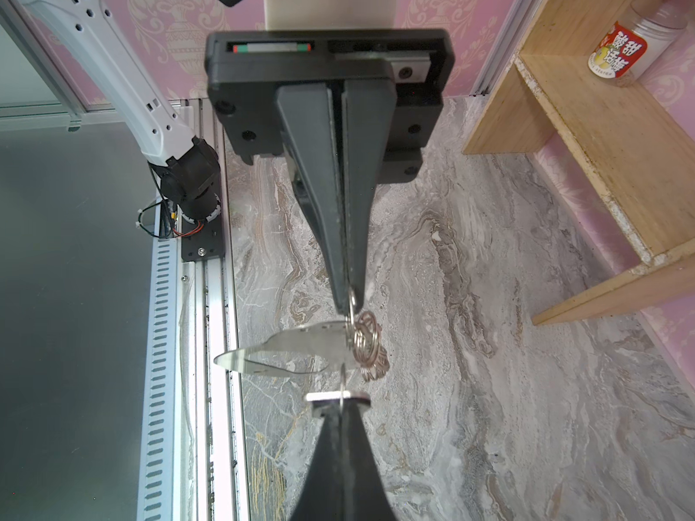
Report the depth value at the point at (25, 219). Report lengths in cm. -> 50.1 cm.
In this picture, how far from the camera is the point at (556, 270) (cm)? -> 58.2 cm.
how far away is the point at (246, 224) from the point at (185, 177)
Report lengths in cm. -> 14.4 cm.
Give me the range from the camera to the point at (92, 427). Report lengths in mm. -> 386 mm.
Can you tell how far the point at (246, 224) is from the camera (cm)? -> 54.8 cm.
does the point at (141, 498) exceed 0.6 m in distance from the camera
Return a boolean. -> False
